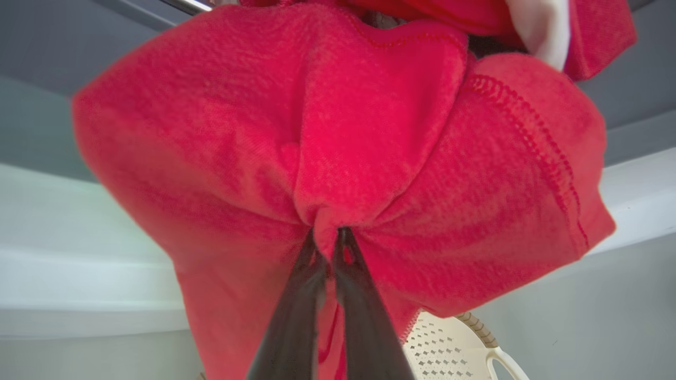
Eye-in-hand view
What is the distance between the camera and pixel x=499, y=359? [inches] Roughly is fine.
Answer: 9 inches
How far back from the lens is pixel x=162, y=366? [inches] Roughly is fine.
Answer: 11 inches
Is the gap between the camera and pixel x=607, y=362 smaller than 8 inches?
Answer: no
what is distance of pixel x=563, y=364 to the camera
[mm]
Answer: 361 millimetres
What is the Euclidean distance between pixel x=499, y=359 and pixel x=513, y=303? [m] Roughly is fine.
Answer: 0.21 metres
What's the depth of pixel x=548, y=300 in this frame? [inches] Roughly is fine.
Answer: 16 inches
